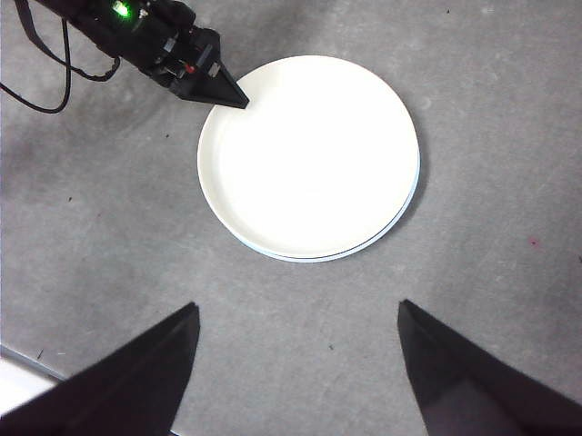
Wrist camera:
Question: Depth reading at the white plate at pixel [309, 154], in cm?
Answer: roughly 41.4 centimetres

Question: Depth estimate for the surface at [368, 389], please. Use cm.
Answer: roughly 32.5 centimetres

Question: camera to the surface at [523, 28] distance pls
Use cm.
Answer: roughly 43.8 centimetres

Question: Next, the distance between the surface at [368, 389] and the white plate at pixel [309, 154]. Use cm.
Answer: roughly 22.2 centimetres

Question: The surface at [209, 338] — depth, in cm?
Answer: roughly 35.9 centimetres

